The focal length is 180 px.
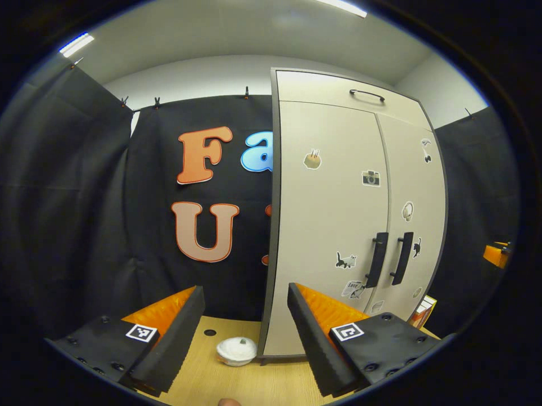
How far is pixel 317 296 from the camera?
4.56 inches

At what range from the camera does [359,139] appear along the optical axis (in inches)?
15.86

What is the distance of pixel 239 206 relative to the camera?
0.772m

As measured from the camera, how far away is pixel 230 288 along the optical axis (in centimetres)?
76.4

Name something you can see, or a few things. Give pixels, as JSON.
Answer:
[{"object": "pale shoe cabinet", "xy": [336, 215]}, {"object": "small white lidded bowl", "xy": [236, 351]}, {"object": "table", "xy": [223, 383]}]

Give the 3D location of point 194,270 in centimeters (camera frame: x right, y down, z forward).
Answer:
(-35.2, 36.5, 74.3)

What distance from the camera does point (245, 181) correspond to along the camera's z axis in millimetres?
789

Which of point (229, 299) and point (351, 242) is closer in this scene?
point (351, 242)

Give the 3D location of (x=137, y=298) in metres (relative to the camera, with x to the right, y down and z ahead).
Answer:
(-0.669, 0.571, 0.621)

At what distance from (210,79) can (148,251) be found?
1202 millimetres

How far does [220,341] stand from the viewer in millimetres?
566

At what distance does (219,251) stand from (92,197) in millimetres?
654

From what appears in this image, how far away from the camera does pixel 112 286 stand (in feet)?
1.659

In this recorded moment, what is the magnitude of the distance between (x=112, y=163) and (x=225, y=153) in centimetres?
58.6

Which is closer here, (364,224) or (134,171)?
(364,224)

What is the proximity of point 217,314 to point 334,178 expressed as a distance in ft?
3.011

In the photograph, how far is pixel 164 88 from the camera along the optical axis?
0.790m
